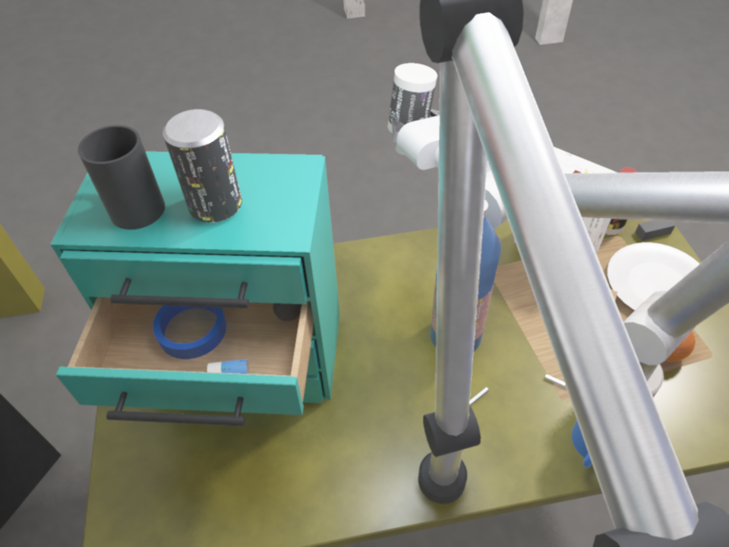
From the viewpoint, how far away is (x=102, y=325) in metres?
0.816

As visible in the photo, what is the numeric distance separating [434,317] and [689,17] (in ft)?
8.841

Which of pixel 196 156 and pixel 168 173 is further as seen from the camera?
pixel 168 173

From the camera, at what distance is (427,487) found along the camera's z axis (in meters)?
0.857

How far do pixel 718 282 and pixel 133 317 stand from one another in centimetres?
76.1

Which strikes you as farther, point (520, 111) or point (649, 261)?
point (649, 261)

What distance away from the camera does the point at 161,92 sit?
261.0 cm

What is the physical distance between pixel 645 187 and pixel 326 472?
1.917 ft

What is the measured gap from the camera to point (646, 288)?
110.5 centimetres

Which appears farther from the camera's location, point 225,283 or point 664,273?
point 664,273

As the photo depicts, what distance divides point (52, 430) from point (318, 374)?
1.076 meters

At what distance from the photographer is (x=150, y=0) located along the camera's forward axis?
3131mm

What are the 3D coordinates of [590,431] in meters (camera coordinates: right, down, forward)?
(0.117, 0.082, 0.319)

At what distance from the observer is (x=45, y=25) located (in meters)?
2.996

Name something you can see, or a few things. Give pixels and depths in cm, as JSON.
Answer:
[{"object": "can", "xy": [203, 165], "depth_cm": 67.0}, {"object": "ball", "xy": [287, 311], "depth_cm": 82.9}]

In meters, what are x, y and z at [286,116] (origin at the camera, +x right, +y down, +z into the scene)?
(-0.314, -0.633, 2.479)

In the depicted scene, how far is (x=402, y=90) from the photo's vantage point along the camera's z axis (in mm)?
986

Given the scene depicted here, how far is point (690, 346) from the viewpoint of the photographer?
0.971m
